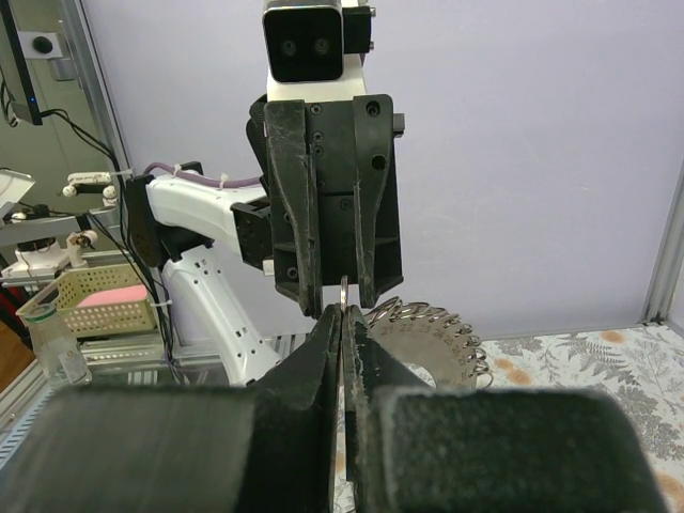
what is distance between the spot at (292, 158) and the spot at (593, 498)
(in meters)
0.198 meters
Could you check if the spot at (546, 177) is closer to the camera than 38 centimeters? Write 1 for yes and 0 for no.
0
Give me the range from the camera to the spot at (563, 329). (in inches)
34.3 inches
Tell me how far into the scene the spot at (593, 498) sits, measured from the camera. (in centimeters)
2.9 centimeters
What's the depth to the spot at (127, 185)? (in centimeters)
48.3 centimeters
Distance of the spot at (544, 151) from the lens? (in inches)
29.2 inches
